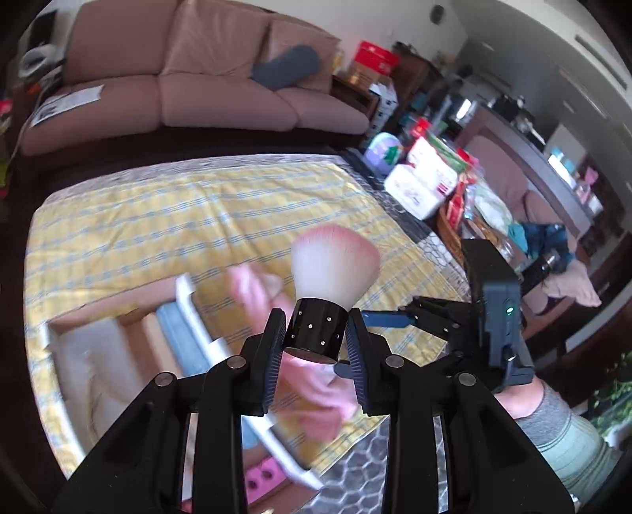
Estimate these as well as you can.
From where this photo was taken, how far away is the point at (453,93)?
230.8 cm
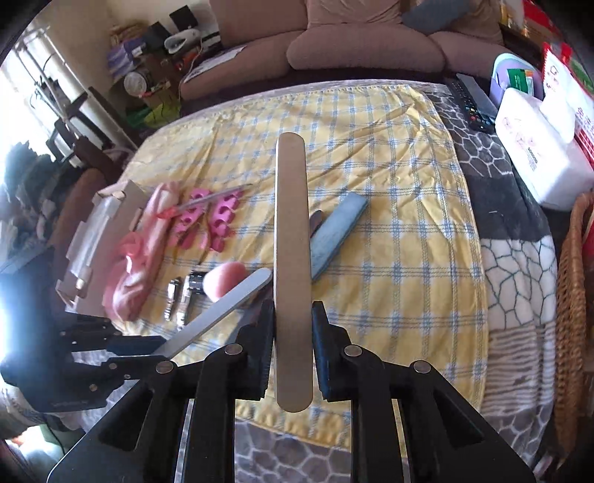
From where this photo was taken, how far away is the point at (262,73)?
74.7 cm
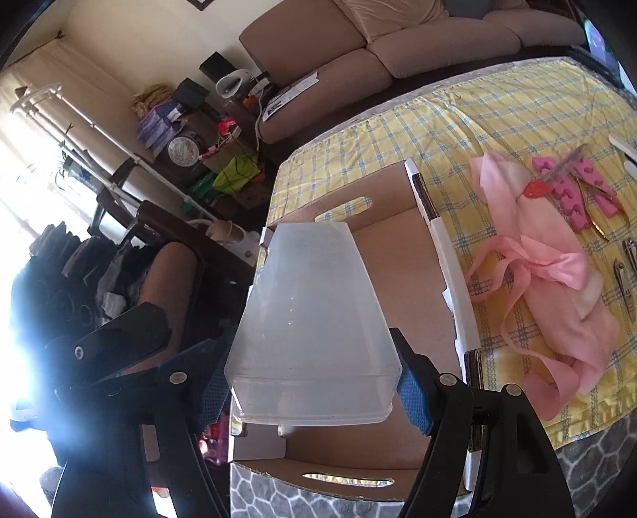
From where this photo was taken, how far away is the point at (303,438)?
18.0 cm
